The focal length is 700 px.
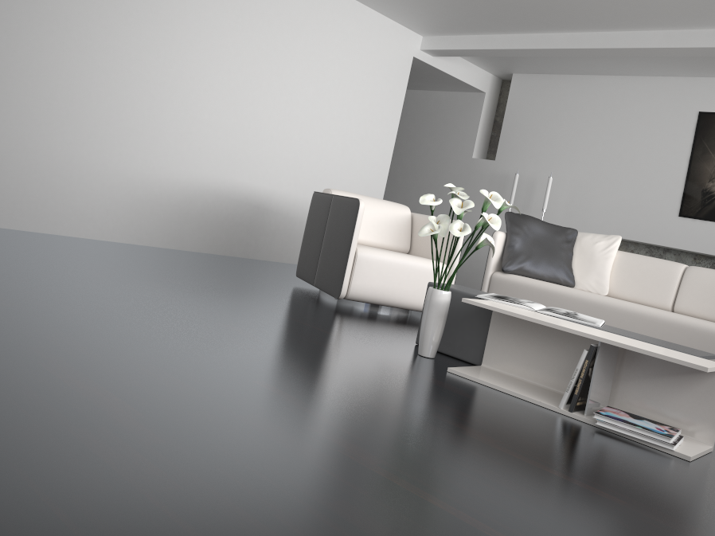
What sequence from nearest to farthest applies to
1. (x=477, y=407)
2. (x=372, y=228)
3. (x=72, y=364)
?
(x=72, y=364)
(x=477, y=407)
(x=372, y=228)

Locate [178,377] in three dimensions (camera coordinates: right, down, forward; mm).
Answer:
(-516, 314, 2070)

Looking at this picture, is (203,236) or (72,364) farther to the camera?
(203,236)

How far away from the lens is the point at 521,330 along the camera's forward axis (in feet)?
10.3

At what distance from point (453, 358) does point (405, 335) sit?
425mm

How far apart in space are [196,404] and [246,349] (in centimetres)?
75

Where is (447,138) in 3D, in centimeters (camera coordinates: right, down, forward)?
(109, -155, 835)

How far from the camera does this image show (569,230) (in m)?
5.14

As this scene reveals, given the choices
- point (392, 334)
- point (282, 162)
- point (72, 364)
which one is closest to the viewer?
point (72, 364)

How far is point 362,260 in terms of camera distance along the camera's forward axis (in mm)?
4188

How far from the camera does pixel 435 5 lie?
19.5 feet

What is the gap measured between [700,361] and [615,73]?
5.18 m

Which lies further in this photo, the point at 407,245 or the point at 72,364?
the point at 407,245

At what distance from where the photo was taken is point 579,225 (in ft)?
23.5

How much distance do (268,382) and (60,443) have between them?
2.79ft

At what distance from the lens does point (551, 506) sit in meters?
1.71

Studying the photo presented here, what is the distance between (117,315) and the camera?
8.86ft

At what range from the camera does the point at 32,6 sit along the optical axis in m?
4.29

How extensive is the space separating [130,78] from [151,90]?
0.19 metres

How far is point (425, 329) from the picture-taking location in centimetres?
323

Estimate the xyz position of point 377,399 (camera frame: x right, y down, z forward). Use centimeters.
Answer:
(7, 42, 232)

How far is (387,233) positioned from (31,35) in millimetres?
2660

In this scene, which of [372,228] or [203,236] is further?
[203,236]
